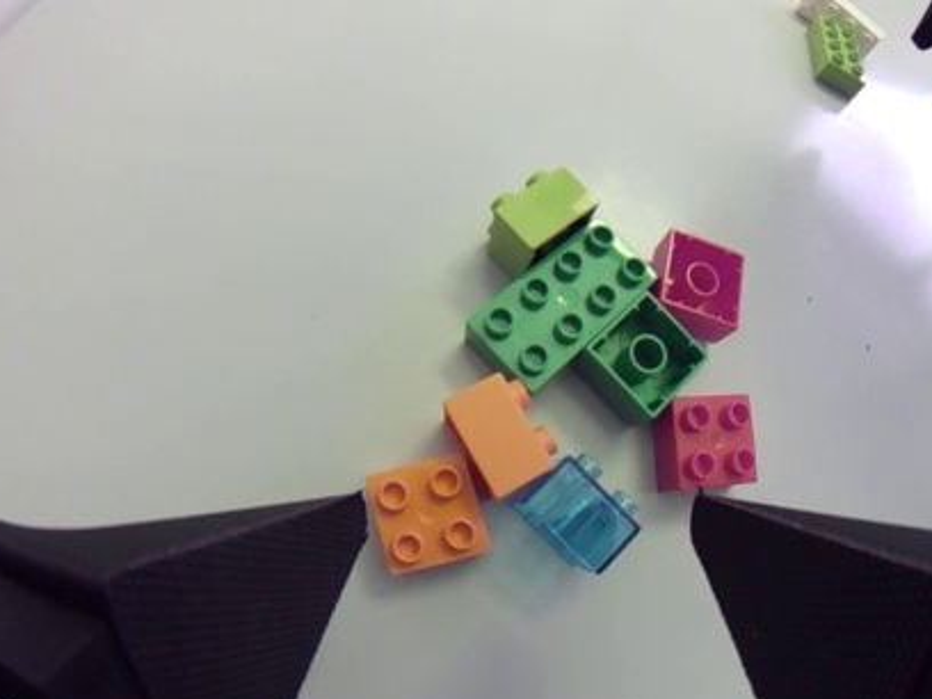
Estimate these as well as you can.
Sliding the orange brick at <419, 494> straight sideways in the image until it meets the wider green brick at <572, 295>, which direction would it travel: left or right?
=> right
In a horizontally flipped copy of this photo, which side of the wider green brick at <572, 295> would the orange brick at <419, 494> be on: right or left?
=> right
